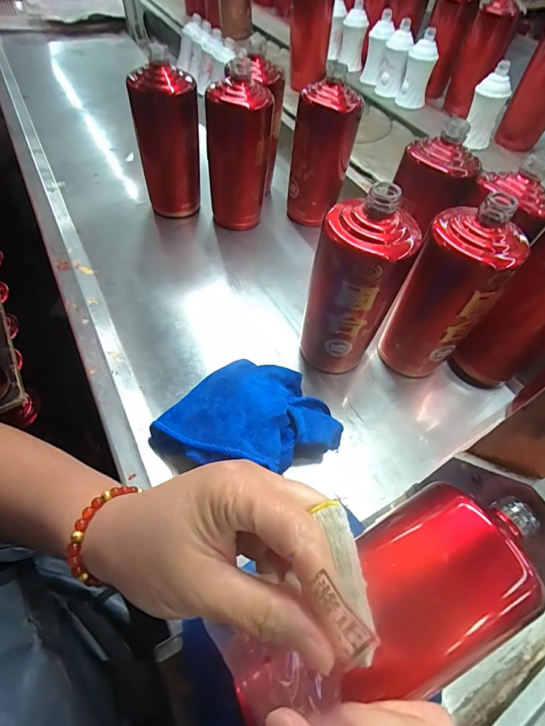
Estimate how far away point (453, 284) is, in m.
0.34
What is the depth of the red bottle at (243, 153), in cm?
53.6
